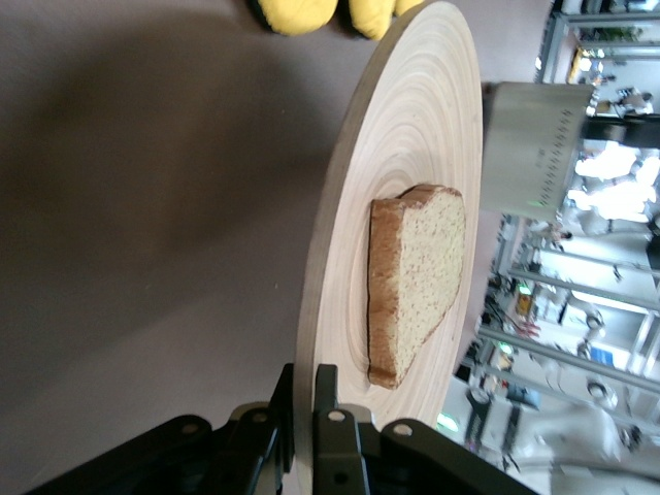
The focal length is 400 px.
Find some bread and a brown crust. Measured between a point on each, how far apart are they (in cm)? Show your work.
Bread: at (418, 229), depth ≈ 21.9 cm
Brown crust: at (386, 210), depth ≈ 20.3 cm
Gap across the image ≈ 2.1 cm
Depth gap = 21.9 − 20.3 = 1.6 cm
Distance = √(gap across the image² + depth gap²) = √(2.1² + 1.6²) = 2.6 cm
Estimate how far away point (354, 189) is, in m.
0.185
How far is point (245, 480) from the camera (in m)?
0.086
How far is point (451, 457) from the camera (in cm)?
9.9
